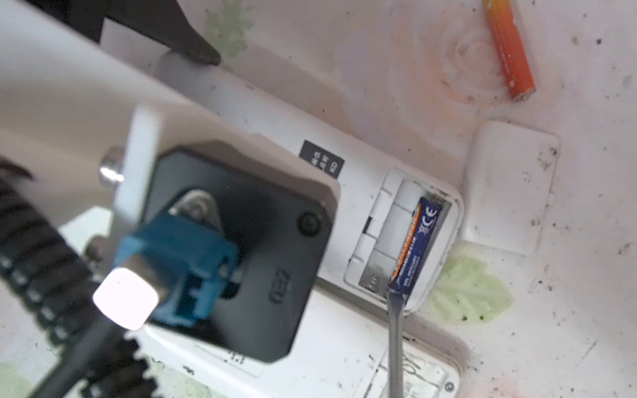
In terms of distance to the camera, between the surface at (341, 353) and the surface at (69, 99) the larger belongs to the surface at (341, 353).
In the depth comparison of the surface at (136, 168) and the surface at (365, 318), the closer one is the surface at (136, 168).
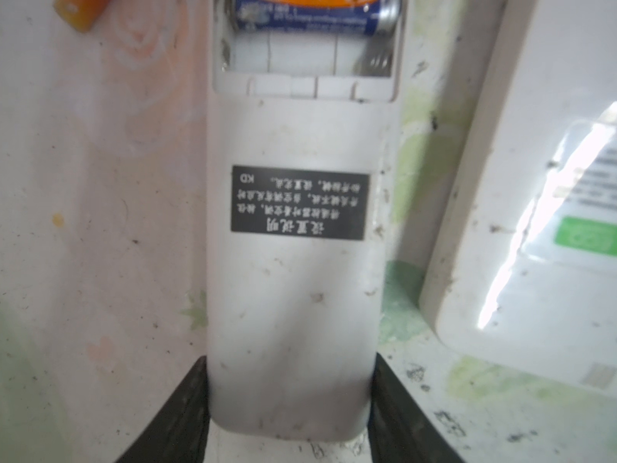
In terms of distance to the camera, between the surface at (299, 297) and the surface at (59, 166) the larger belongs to the surface at (59, 166).
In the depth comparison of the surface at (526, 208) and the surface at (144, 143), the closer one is the surface at (526, 208).
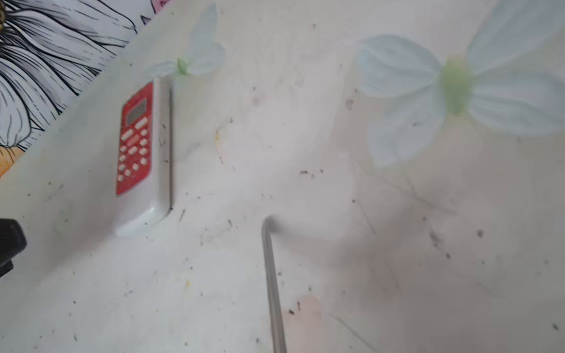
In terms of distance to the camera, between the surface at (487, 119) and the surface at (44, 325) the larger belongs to the surface at (44, 325).
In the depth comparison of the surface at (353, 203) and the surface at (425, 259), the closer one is the surface at (425, 259).
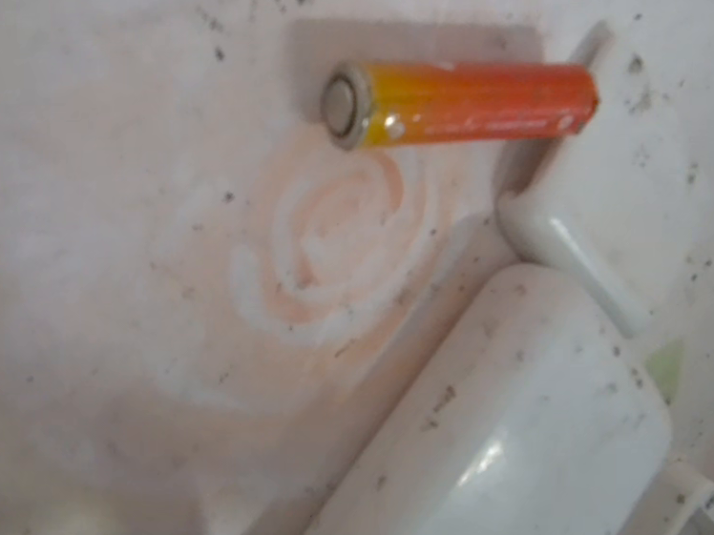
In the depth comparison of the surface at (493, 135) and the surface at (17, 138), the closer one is the surface at (17, 138).
